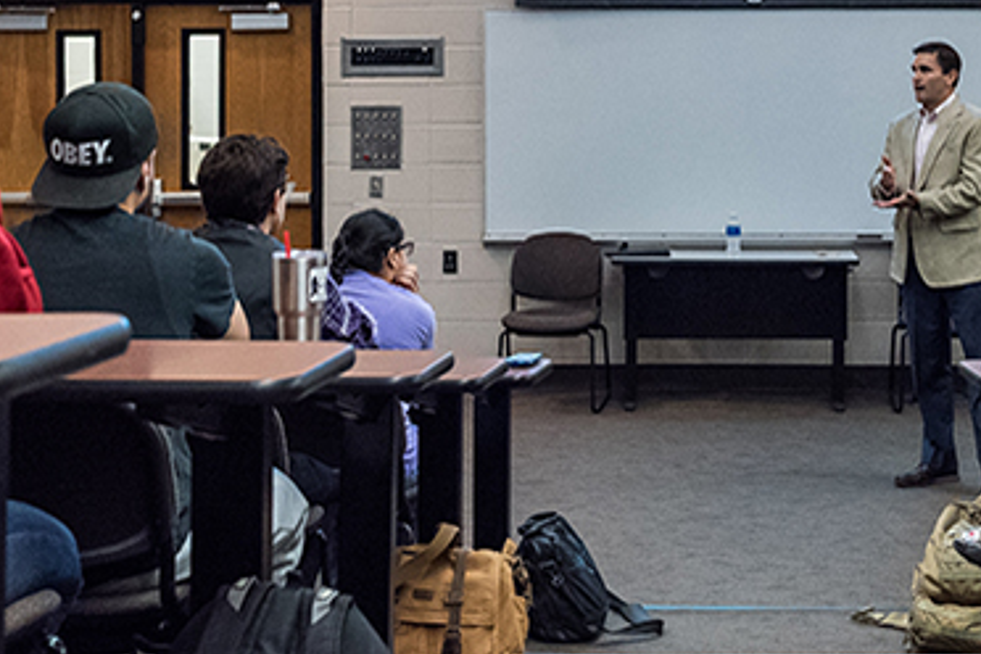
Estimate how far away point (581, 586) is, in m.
2.924
